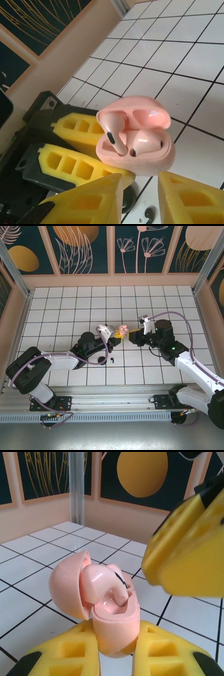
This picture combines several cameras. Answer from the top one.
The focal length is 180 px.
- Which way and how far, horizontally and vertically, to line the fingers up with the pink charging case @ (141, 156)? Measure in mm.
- 1 mm to the right and 6 mm up
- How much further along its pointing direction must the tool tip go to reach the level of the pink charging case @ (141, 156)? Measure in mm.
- about 12 mm
